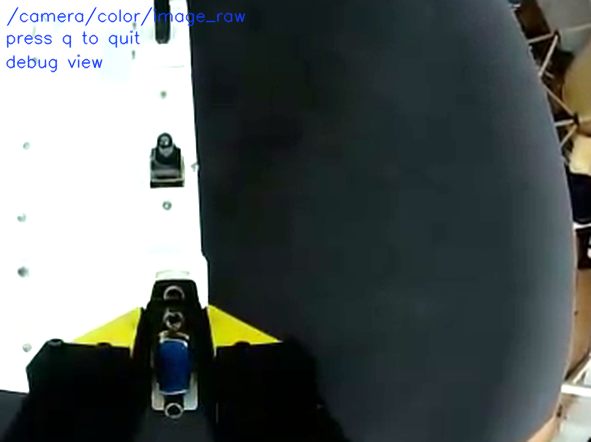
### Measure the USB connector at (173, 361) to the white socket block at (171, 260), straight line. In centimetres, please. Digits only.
8.8

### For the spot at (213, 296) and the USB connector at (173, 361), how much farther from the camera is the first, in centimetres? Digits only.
9.3

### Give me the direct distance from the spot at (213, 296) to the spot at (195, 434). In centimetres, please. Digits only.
8.5

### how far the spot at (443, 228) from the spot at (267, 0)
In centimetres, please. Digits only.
20.6

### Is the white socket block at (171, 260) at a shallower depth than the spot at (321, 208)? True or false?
True.

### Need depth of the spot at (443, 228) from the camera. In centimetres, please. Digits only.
25.0

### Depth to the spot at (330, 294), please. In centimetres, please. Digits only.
21.1

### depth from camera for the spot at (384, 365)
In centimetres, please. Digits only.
22.2

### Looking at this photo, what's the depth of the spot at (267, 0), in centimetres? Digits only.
22.0

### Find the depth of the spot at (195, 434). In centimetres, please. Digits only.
17.3

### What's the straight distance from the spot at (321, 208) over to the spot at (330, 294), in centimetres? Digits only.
5.1

